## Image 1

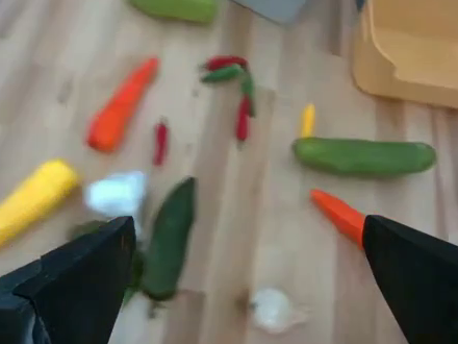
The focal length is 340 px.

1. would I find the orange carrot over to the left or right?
left
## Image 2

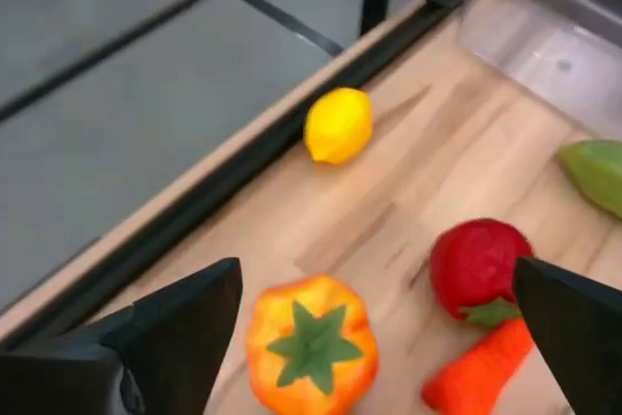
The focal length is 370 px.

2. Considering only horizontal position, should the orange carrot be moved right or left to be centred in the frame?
left
